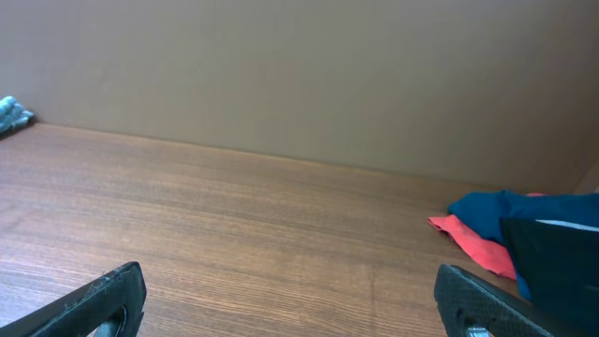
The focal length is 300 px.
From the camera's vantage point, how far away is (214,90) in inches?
22.51

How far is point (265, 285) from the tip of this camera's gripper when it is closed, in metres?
0.25

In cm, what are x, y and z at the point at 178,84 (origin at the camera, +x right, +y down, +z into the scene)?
(-22.5, -15.7, 57.6)

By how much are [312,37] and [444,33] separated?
0.21m

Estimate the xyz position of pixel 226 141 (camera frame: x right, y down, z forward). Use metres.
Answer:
(-0.142, -0.052, 0.617)

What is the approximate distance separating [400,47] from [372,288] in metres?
0.38

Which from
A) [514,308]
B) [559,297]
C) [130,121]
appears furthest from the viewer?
[130,121]

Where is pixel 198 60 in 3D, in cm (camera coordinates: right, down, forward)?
(-17.8, -19.4, 55.0)

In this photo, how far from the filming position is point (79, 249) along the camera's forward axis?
0.34 metres

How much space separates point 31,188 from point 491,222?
66.2cm

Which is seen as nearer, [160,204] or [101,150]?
[160,204]

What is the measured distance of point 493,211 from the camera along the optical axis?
433mm

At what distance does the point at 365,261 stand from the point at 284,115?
0.32m

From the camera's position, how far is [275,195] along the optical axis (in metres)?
0.49

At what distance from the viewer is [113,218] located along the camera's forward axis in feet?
1.29

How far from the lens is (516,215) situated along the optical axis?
1.348ft

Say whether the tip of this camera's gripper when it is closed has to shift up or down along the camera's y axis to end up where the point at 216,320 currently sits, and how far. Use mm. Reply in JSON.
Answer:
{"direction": "down", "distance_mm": 107}

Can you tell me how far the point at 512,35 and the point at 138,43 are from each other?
62.9 cm

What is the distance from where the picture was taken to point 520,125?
1.729ft

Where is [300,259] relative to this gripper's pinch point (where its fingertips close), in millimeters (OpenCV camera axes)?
(5, 75, 266)

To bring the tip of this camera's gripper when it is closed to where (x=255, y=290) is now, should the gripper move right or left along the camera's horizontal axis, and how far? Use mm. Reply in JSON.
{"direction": "left", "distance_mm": 42}

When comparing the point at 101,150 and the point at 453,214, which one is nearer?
the point at 453,214

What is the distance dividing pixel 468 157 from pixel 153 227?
1.782ft

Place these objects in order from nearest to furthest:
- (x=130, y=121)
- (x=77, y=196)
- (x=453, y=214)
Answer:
(x=77, y=196) < (x=453, y=214) < (x=130, y=121)

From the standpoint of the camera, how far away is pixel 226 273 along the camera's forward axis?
33.0 centimetres

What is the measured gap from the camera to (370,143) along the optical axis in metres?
0.58

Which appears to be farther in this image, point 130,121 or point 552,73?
point 130,121
